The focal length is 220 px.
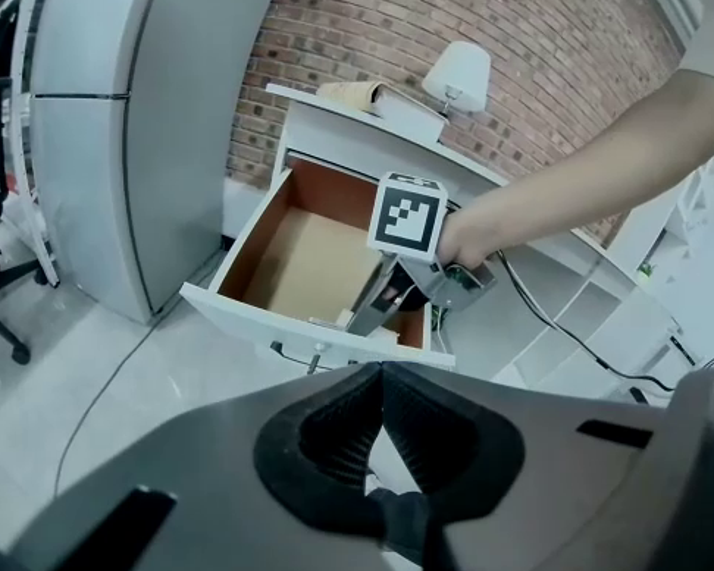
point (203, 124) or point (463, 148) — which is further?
point (463, 148)

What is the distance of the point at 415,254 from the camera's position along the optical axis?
0.644ft

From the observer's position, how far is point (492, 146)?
736mm

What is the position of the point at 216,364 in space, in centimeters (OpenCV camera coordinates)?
(-46.3, 26.9, 67.0)

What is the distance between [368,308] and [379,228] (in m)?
0.096

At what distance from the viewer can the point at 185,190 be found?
0.602 m

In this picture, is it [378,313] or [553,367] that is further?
[553,367]

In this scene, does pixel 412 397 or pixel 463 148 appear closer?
pixel 412 397

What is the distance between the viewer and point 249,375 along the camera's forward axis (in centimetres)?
68.8

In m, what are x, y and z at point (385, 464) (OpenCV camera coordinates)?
(0.080, 0.571, 0.613)

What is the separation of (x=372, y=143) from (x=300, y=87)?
658 millimetres

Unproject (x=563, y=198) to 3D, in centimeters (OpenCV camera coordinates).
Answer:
(20.3, -8.1, 15.6)

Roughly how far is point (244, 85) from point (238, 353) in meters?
1.015

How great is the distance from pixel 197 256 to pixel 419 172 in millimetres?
916

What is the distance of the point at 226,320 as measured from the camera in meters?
0.246

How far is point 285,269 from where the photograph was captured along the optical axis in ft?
1.304

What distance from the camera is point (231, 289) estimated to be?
293 millimetres

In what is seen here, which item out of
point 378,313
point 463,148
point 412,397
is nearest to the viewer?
point 412,397

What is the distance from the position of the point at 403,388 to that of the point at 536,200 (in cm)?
21.4

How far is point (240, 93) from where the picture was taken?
646mm

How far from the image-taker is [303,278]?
0.400m

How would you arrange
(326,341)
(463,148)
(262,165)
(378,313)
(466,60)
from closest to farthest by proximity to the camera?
(326,341) → (378,313) → (466,60) → (463,148) → (262,165)

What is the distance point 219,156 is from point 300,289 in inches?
28.84
